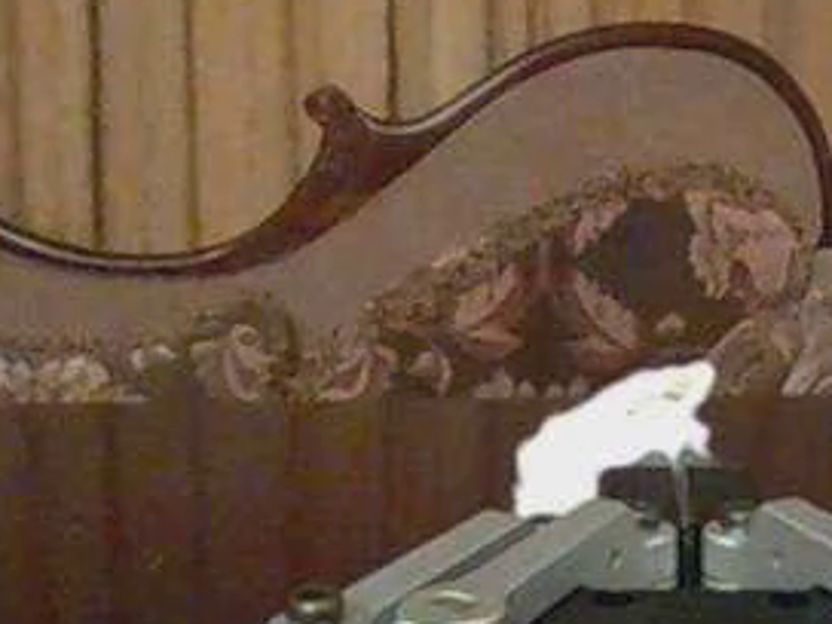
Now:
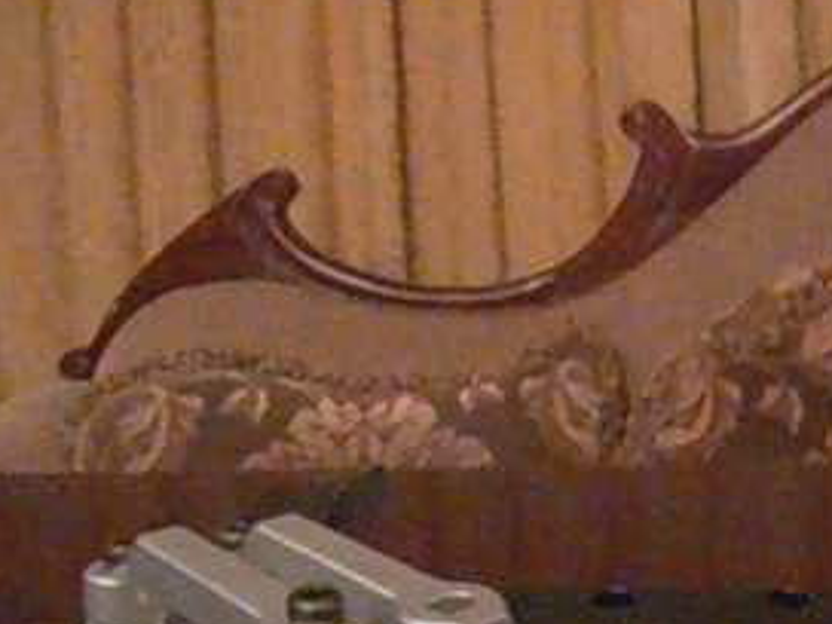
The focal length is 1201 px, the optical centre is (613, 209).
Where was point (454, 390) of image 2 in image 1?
[126, 351]
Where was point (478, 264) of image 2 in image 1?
[162, 232]
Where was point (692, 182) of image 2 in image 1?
[371, 163]
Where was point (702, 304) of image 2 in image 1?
[372, 276]
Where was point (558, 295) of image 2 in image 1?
[238, 264]
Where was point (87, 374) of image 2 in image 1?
out of view
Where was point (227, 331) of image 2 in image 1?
out of view
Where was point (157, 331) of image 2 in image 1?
out of view
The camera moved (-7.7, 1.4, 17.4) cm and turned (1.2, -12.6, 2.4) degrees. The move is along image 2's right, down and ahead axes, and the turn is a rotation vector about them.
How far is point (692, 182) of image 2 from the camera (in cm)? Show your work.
Same point in image 1: (371, 163)
Lens distortion: small
Without the rotation = (371, 163) rotated by (-1.2, 12.6, -2.4) degrees = (637, 193)
Shift in x = 637 - 692 = -55 px
Pixels from centre = 637 - 613 = 24 px
Depth = (focal length × move right - pixels from centre × move ahead) / shift = (1201 × (-7.7) - 24 × 17.4) / (-55) = (-9247.7 - 417.6) / (-55) = -9665.3 / (-55) = 175.7 cm
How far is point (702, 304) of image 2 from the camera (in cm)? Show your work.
Same point in image 1: (372, 276)
Lens distortion: small
Without the rotation = (372, 276) rotated by (-1.2, 12.6, -2.4) degrees = (643, 304)
Shift in x = 643 - 702 = -59 px
Pixels from centre = 643 - 613 = 30 px
Depth = (focal length × move right - pixels from centre × move ahead) / shift = (1201 × (-7.7) - 30 × 17.4) / (-59) = (-9247.7 - 522) / (-59) = -9769.7 / (-59) = 165.6 cm
